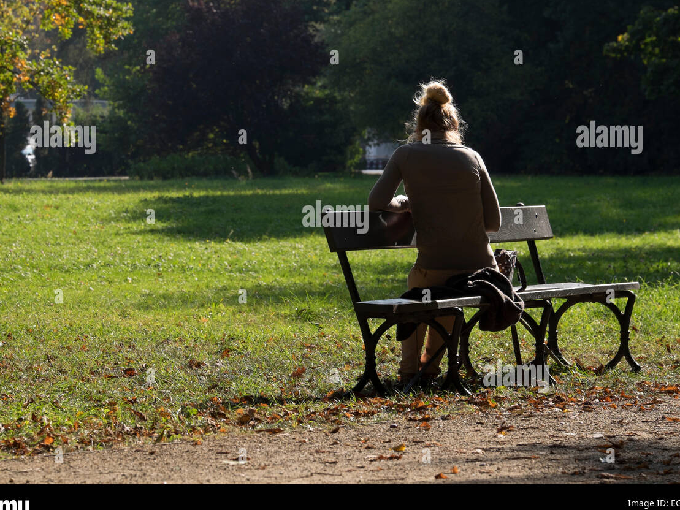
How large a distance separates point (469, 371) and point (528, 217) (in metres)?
1.54

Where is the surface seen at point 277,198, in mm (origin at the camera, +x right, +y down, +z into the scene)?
(-1653, -1483, 26590)

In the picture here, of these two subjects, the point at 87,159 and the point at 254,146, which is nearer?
the point at 254,146

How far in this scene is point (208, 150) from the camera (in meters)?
46.1

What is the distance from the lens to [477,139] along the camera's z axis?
45.2 meters

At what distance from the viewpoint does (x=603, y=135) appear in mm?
44226

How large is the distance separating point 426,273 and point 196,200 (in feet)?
60.4

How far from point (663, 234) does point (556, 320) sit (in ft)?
38.9

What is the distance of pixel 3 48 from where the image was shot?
1752 centimetres

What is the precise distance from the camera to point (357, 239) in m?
6.75

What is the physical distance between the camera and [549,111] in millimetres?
45580

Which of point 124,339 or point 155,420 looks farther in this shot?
point 124,339

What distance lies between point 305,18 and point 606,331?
46.7 m

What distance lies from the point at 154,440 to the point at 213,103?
39.0 metres

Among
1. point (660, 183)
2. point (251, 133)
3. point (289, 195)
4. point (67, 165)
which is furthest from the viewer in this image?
point (67, 165)

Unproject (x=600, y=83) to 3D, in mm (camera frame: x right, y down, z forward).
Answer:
(11251, -7426, 43455)

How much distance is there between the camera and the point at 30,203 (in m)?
22.6

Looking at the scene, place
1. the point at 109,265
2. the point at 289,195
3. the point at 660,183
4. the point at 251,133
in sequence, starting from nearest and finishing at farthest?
the point at 109,265, the point at 289,195, the point at 660,183, the point at 251,133

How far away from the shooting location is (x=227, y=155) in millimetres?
44252

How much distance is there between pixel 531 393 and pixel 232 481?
2816 mm

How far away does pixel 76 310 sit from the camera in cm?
1067

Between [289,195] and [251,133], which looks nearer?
[289,195]

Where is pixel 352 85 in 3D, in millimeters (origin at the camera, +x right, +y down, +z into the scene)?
(556, -7688, 45591)
